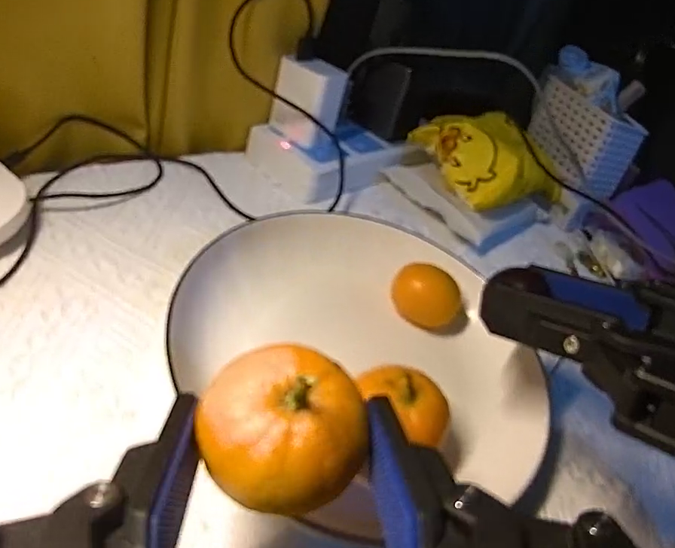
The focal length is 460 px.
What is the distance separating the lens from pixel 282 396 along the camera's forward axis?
0.318ft

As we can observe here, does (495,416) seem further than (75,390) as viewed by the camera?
Yes

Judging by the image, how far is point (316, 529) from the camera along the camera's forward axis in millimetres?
126

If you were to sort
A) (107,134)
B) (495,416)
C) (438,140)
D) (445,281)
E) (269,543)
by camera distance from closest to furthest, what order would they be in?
1. (269,543)
2. (495,416)
3. (445,281)
4. (107,134)
5. (438,140)

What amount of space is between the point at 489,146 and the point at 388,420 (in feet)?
0.89

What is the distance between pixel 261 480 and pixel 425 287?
0.510 feet

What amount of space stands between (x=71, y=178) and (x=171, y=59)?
0.10 m

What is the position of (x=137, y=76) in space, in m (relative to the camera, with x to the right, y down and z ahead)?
(-0.124, -0.129, 0.256)

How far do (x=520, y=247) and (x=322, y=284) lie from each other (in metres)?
0.19

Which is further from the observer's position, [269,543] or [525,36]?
[525,36]

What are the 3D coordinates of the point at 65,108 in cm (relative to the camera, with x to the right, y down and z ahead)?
(-17.2, -11.1, 24.8)

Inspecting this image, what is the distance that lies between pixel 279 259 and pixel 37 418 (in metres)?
0.14

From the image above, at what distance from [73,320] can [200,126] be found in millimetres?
182

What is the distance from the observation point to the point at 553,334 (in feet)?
0.46

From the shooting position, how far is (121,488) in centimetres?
7.2

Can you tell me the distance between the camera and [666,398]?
0.09 meters

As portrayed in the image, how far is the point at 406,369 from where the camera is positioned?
0.553 ft

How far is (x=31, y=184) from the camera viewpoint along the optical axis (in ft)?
0.80

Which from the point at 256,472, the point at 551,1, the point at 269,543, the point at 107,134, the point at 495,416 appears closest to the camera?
the point at 256,472

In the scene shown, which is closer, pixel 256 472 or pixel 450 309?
pixel 256 472

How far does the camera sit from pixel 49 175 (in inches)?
10.08

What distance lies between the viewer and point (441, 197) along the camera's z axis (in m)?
0.33

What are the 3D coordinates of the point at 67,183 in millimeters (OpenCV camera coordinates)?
(-171, -61, 256)
